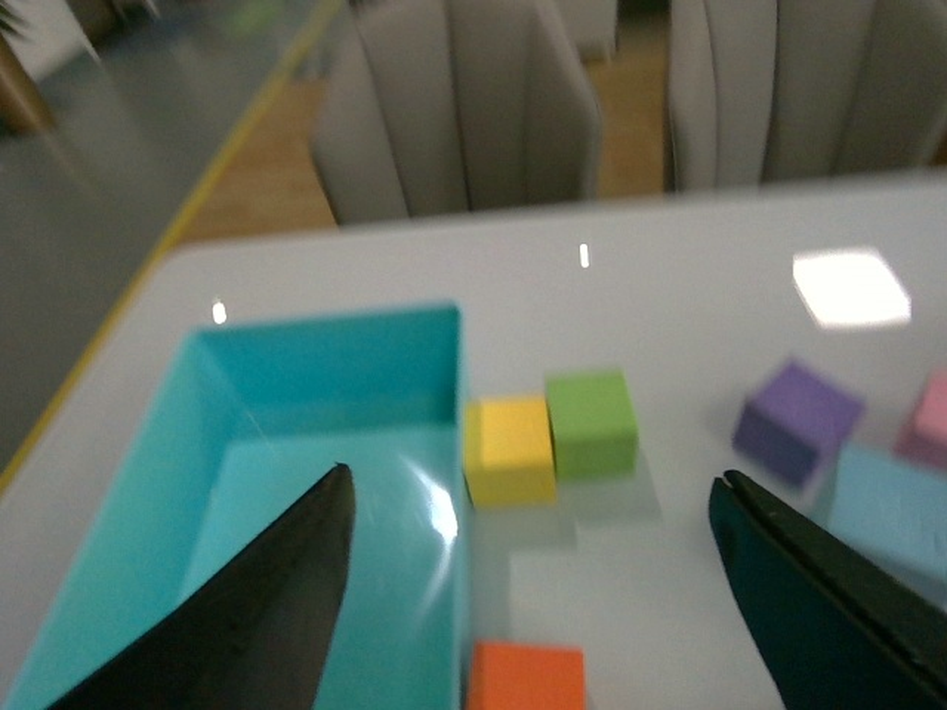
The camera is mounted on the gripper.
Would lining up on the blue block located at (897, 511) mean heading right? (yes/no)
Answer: Yes.
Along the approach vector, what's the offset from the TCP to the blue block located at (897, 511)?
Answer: 192mm.
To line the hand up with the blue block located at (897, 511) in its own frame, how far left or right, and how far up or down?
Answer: Right by 256mm, down by 192mm.
